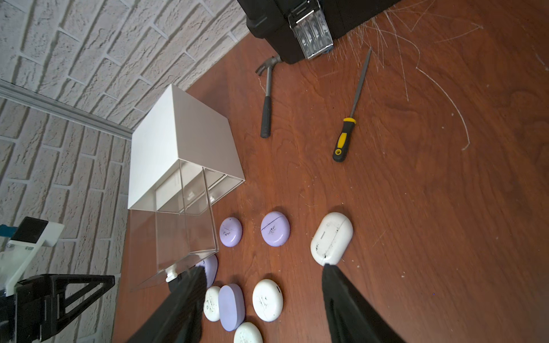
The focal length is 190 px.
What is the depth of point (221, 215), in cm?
39.9
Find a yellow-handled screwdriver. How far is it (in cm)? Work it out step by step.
Pixel: (344, 141)
Endpoints: (337, 161), (368, 62)
Size in pixels = sqrt((368 - 337)^2 + (161 - 62)^2) = 104 px
Physical size: about 15.5 cm
Depth = focal length * physical size / size in pixels = 190 * 15.5 / 104 = 28.3 cm
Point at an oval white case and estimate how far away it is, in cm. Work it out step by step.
Pixel: (332, 237)
Endpoints: (319, 263), (344, 215)
Size in pixels = sqrt((344 - 319)^2 + (263 - 215)^2) = 54 px
Physical size: about 6.6 cm
Depth = focal length * physical size / size in pixels = 190 * 6.6 / 54 = 23.2 cm
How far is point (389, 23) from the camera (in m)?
0.29
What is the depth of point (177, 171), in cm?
30.4
